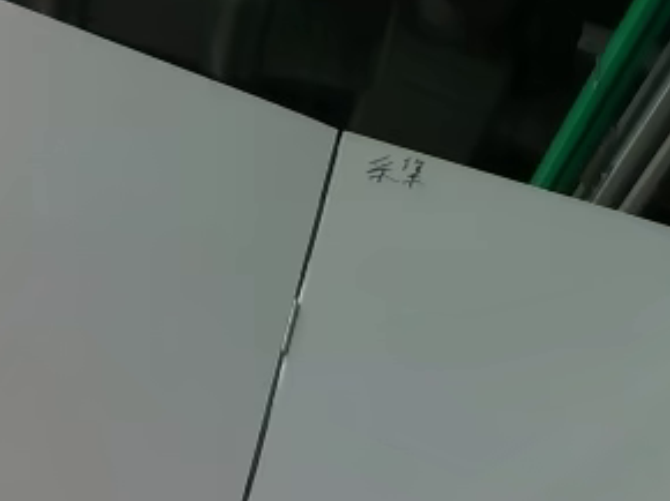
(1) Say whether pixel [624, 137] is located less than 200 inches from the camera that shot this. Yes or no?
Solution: yes
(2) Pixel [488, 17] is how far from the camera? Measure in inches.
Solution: 91.8 inches
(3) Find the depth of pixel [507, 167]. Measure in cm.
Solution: 266.5 centimeters
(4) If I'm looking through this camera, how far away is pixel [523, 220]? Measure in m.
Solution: 1.010 meters
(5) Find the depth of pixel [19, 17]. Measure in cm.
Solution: 98.6 centimeters
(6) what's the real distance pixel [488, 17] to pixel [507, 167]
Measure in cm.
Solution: 41.3 centimeters
